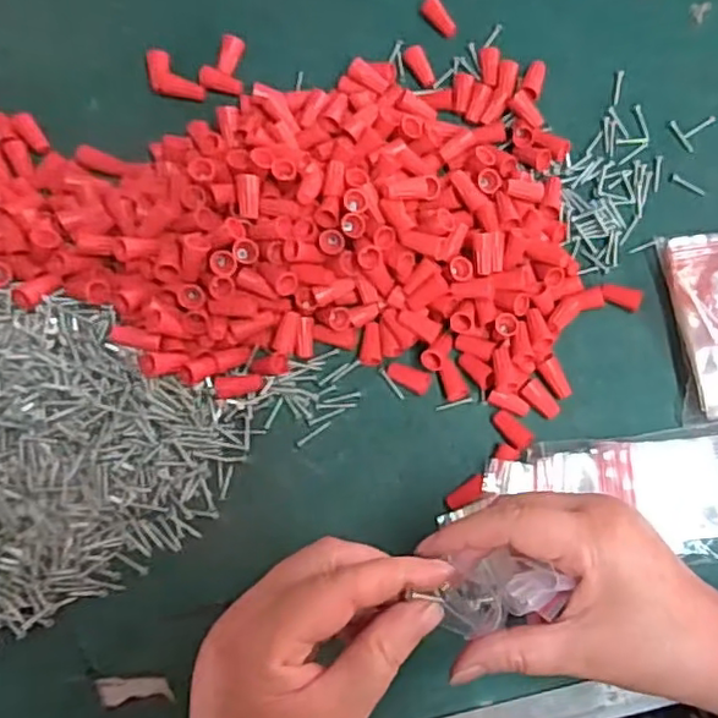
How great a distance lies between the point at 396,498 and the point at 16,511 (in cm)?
18.6

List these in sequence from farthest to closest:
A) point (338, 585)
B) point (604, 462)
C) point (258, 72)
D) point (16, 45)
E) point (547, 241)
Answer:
point (16, 45) → point (258, 72) → point (547, 241) → point (604, 462) → point (338, 585)

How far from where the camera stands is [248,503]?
0.387 metres

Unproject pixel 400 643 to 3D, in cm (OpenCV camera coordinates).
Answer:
(1.8, 10.6, 25.9)

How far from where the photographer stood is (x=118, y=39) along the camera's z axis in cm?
48.6

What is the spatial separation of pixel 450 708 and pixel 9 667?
22.0 centimetres

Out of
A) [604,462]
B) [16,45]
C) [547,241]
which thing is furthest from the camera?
[16,45]

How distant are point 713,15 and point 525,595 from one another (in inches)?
14.22

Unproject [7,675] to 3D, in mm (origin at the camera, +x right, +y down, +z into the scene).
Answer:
(-164, 159, 395)

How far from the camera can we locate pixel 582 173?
0.387 meters

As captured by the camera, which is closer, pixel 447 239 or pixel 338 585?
pixel 338 585

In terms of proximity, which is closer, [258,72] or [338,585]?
[338,585]

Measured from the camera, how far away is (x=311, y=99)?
16.63 inches

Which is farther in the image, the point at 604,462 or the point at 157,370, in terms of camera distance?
the point at 157,370

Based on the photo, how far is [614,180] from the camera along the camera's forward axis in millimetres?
382

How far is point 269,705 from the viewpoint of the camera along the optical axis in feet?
0.800

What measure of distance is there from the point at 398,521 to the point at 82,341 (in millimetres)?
179

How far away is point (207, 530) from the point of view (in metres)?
0.390

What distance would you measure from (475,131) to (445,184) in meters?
0.044

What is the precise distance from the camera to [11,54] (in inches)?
19.65

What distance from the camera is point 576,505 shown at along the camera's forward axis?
27.6cm

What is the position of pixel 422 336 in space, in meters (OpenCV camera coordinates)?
(0.038, -0.010, 0.375)

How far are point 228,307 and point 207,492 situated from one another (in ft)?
0.314
